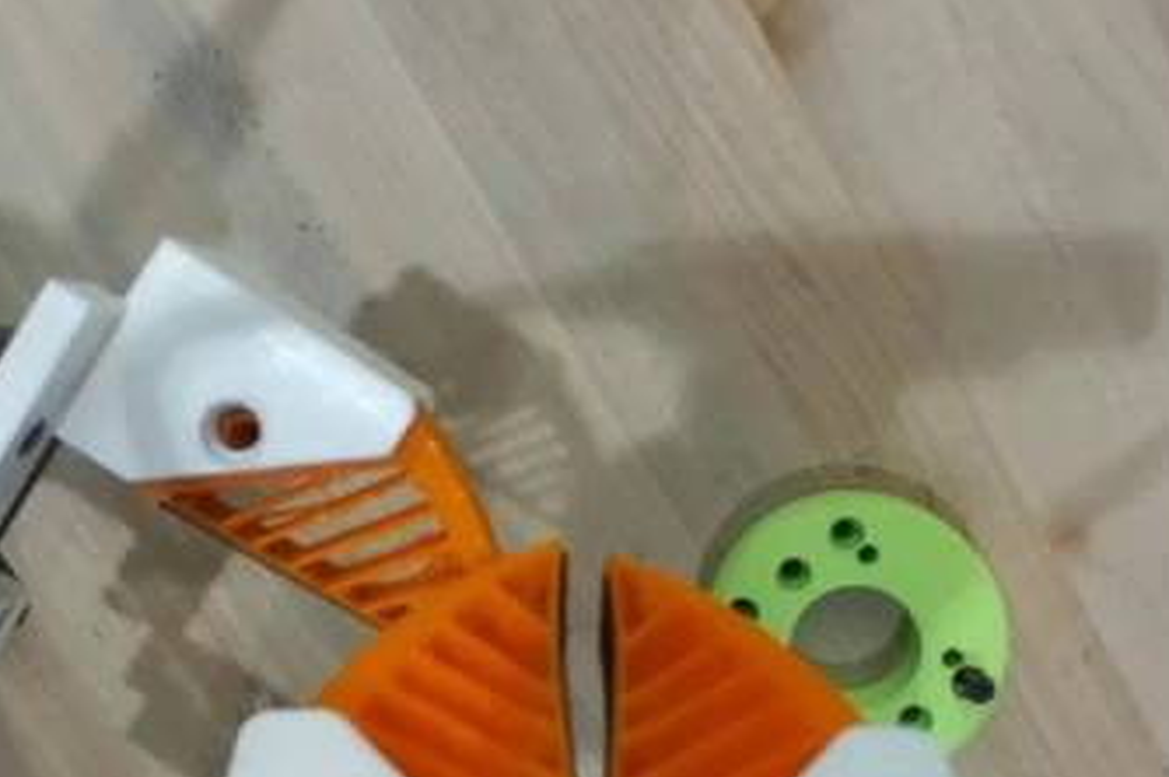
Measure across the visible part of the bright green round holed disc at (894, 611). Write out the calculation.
Real size ≈ 8.3 cm
Opposite edges: (772, 512), (998, 695)
Size in pixels = √((998 - 772)² + (695 - 512)²) = 291 px
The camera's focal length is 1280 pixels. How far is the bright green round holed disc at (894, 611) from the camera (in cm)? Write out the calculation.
Depth = focal length × real size / size in pixels = 1280 × 8.3 / 291 = 36.5 cm
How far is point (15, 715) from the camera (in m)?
0.429
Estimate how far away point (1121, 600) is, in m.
0.383
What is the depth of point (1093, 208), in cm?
36.0
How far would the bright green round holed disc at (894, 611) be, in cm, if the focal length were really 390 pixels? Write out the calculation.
Depth = focal length × real size / size in pixels = 390 × 8.3 / 291 = 11.1 cm
